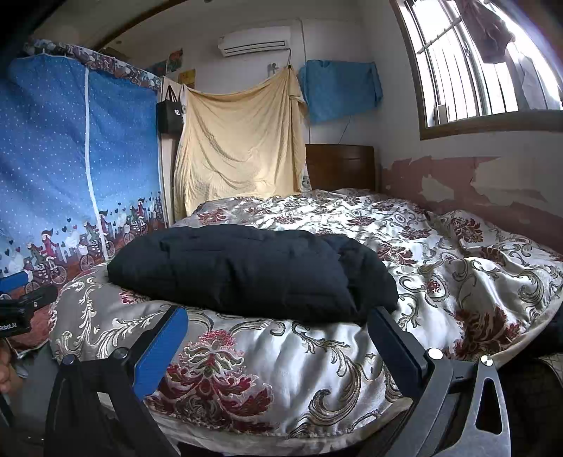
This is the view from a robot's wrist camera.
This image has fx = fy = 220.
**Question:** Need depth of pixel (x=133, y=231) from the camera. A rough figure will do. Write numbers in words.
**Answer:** One hundred fifteen centimetres.

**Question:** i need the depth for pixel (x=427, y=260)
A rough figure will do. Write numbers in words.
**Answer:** Fifty-three centimetres.

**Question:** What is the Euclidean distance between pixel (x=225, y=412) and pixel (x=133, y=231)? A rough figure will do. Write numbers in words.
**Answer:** One hundred thirty-two centimetres.

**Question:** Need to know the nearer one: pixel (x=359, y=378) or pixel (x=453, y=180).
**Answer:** Pixel (x=359, y=378).

